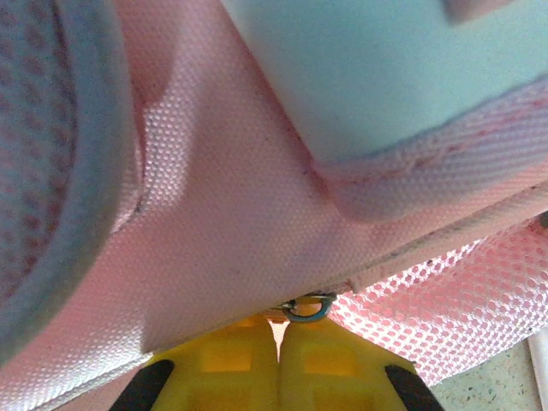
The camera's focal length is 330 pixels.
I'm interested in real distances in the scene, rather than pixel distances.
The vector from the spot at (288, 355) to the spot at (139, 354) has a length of 3 centimeters.
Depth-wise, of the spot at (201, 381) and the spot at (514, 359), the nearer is the spot at (201, 381).
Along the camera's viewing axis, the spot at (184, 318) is 7 centimeters out.
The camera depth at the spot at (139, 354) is 7 centimeters.
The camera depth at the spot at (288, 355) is 7 centimeters.
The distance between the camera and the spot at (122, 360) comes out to 7 centimeters.
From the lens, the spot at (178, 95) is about 6 centimeters away.
